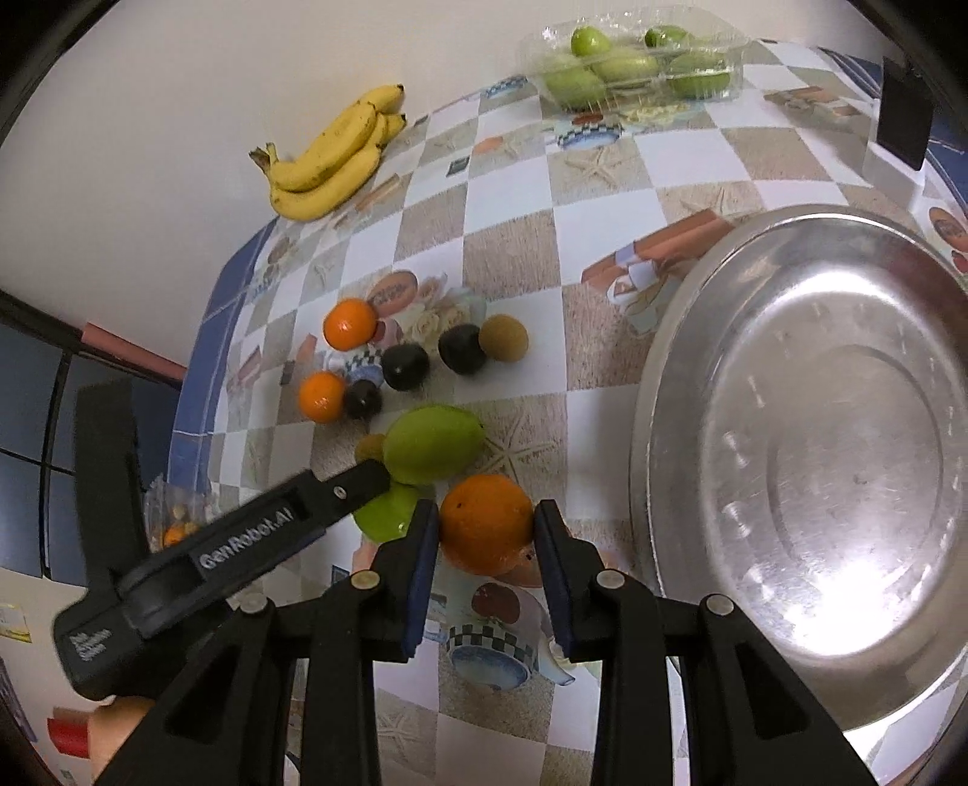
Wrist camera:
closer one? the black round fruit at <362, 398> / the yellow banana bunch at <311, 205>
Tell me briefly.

The closer one is the black round fruit.

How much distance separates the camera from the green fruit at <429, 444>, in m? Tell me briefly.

The depth is 0.175 m.

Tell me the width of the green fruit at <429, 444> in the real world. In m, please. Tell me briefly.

Around 0.037 m, I'd say.

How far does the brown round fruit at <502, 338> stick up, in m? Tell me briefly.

It's 0.021 m tall.

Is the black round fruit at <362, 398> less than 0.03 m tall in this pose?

Yep

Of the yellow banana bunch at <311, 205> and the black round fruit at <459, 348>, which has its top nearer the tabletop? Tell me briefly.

It's the black round fruit.

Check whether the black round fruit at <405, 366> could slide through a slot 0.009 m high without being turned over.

Nope

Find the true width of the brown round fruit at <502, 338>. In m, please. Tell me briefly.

Around 0.025 m, I'd say.

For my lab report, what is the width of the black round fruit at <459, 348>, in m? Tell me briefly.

0.022 m or so.

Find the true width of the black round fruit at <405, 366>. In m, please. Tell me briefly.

Approximately 0.028 m.

